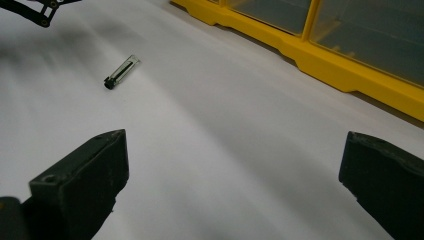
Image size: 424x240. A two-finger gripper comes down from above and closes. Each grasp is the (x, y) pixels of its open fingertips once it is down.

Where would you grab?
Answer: [[106, 69], [141, 77]]

